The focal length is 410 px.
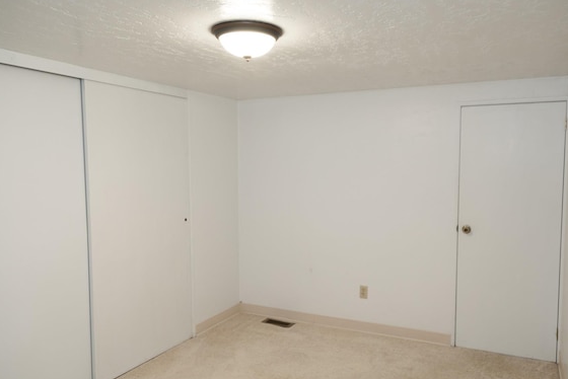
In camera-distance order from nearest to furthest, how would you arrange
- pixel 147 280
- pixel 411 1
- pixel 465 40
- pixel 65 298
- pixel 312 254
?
pixel 411 1, pixel 465 40, pixel 65 298, pixel 147 280, pixel 312 254

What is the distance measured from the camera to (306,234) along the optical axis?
4.15 metres

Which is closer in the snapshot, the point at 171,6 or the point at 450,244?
the point at 171,6

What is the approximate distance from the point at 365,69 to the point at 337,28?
0.96 meters

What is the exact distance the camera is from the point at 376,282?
3.82 meters

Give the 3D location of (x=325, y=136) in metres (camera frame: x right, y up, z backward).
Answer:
(0.40, 0.51, -4.01)

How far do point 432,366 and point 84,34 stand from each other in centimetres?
324

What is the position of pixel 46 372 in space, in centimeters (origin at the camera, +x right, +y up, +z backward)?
(-152, -117, -267)

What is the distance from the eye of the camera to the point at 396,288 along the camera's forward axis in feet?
12.3

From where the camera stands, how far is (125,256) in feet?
10.5

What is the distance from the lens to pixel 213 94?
403 cm

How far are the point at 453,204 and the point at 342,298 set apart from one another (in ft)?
4.54

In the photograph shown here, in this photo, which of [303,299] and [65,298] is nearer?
[65,298]

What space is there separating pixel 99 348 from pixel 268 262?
6.01 ft

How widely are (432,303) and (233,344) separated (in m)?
1.80

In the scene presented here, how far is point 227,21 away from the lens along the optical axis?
1947mm

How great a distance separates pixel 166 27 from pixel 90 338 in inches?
87.2

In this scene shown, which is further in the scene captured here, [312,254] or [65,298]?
[312,254]

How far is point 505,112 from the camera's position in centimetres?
330

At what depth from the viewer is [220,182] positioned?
419cm

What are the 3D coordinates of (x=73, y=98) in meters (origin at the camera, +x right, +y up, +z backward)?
(-1.42, 0.61, -2.84)

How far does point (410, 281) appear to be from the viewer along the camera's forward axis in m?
3.68

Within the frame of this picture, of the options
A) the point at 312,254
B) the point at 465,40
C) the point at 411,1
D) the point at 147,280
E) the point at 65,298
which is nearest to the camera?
the point at 411,1
